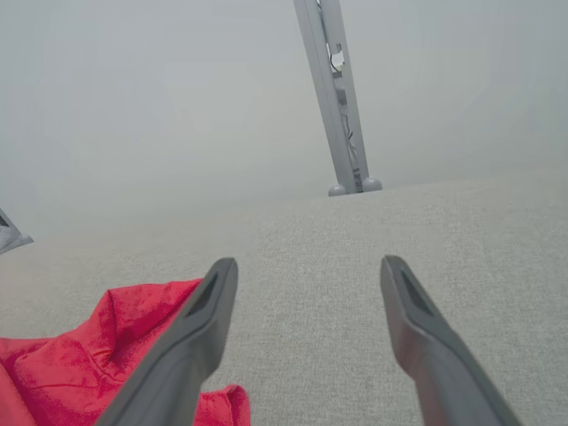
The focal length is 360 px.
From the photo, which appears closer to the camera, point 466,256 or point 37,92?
point 466,256

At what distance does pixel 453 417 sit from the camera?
0.057 m

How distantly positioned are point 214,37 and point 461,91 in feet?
1.456

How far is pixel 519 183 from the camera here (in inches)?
14.53

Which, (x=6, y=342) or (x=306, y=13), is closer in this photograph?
(x=6, y=342)

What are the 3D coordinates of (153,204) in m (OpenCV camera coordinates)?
(-0.318, -0.020, 0.895)

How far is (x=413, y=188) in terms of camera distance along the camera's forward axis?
0.428 m

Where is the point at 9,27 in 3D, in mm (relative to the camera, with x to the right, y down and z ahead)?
(-545, -367, 739)

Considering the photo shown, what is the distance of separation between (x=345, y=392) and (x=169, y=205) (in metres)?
0.754

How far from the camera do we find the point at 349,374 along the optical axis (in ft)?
0.727

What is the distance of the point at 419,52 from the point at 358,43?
102mm

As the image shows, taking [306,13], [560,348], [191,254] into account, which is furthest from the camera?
[306,13]

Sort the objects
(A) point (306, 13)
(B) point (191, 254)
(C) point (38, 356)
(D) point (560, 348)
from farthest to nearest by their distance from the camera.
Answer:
(A) point (306, 13) → (B) point (191, 254) → (C) point (38, 356) → (D) point (560, 348)

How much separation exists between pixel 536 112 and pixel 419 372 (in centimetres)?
68.9

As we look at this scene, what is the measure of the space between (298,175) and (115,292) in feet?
1.726

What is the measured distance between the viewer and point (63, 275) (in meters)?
0.471

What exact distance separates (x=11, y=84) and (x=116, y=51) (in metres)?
0.289

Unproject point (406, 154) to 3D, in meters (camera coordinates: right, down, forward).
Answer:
(0.240, -0.114, 0.692)

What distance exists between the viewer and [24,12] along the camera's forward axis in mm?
714

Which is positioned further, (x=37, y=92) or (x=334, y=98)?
(x=37, y=92)

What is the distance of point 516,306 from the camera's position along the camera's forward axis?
231mm

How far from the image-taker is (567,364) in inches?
7.42

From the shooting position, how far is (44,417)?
231 mm
